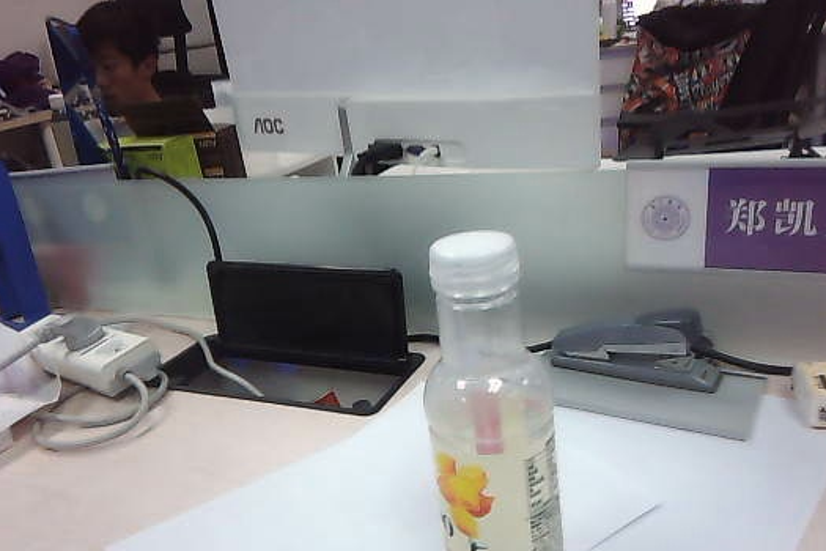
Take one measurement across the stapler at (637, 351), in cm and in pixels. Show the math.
Physical span ≈ 5.1 cm
Edge pixels: (633, 379), (643, 317)
Span in pixels = √((643 − 633)² + (379 − 317)²) = 63 px
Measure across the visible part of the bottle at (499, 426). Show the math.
Physical span ≈ 5.9 cm
Edge pixels: (429, 432), (553, 422)
Span in pixels = √((553 − 429)² + (432 − 422)²) = 124 px
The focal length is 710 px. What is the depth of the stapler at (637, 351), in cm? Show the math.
Distance = focal length × physical span / span in pixels = 710 × 5.1 / 63 = 57.5 cm
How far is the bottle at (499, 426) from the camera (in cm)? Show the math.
Distance = focal length × physical span / span in pixels = 710 × 5.9 / 124 = 33.8 cm
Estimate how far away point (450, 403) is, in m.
0.332
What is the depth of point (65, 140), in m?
3.490
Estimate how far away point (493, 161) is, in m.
0.753
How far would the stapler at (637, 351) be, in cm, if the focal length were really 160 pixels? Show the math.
Distance = focal length × physical span / span in pixels = 160 × 5.1 / 63 = 13.0 cm
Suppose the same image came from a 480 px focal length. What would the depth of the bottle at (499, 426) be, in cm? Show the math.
Distance = focal length × physical span / span in pixels = 480 × 5.9 / 124 = 22.8 cm
